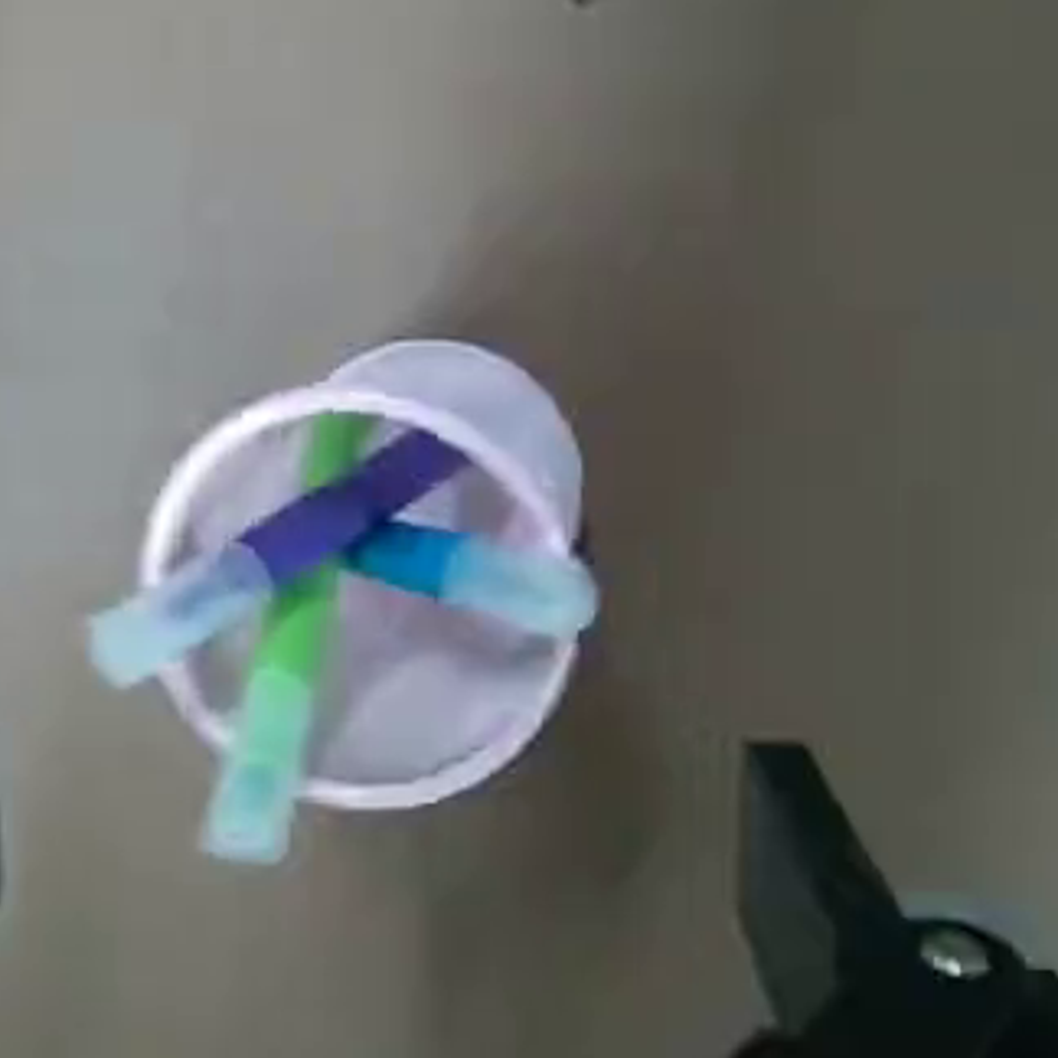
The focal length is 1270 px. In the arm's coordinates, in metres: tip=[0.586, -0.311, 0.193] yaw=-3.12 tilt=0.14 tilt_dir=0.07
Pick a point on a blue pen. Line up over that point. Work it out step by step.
Blue pen: at (543, 592)
Where the gripper would land: (483, 527)
Gap right in the picture ≈ 0.014 m
Gap up in the picture ≈ -0.009 m
Picture right, in the arm's axes = (cos(yaw), sin(yaw)) = (cos(-3.12), sin(-3.12)) = (-1.000, -0.022)
Picture up, in the arm's axes = (-sin(yaw), cos(yaw)) = (0.022, -1.000)
Move = gap right × picture right + gap up × picture up = 0.014 × (-1.000, -0.022) + (-0.009) × (0.022, -1.000) = (-0.014, 0.009) m
New position = tip + move = (0.586, -0.311) + (-0.014, 0.009) = (0.572, -0.302) m
Length of the move = √((-0.014)² + 0.009²) = 0.017 m
Lined up already (within 0.02 m)? 0.017 < 0.02, so yes
